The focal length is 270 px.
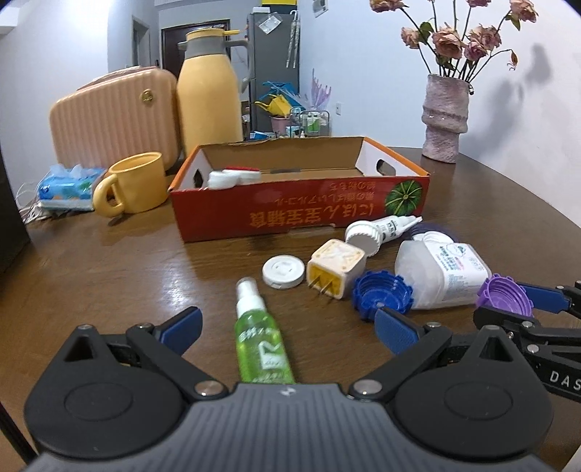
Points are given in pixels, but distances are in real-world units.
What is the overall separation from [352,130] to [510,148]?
1.243 metres

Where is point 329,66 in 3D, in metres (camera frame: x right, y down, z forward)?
(0.321, -1.417, 1.843)

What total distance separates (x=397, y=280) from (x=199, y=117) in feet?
1.570

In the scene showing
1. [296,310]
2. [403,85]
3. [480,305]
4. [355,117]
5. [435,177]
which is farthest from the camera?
[355,117]

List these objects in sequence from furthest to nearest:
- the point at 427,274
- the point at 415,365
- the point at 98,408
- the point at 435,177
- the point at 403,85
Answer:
the point at 403,85
the point at 435,177
the point at 427,274
the point at 415,365
the point at 98,408

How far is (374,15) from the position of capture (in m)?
1.056

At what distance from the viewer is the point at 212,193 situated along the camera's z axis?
28.5 centimetres

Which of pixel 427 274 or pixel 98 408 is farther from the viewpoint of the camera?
pixel 427 274

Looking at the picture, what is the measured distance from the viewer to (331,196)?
1.027ft

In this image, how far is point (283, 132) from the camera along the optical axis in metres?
2.612

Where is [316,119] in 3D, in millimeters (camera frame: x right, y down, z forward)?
(202, -943, 1925)

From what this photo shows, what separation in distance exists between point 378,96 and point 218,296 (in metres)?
1.473

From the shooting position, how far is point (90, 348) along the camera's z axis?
0.072 m

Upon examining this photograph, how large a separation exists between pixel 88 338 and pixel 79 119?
578mm

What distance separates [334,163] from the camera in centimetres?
52.8

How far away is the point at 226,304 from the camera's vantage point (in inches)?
9.43

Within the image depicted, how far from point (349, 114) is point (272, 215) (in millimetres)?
1659

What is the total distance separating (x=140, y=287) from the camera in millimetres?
254

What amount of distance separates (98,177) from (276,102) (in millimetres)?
2417

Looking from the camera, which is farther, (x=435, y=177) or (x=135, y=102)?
(x=435, y=177)

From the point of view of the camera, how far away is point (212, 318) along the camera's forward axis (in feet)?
0.735

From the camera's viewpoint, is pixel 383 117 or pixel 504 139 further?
pixel 383 117

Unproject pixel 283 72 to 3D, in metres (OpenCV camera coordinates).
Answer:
(-0.074, -1.911, 2.626)
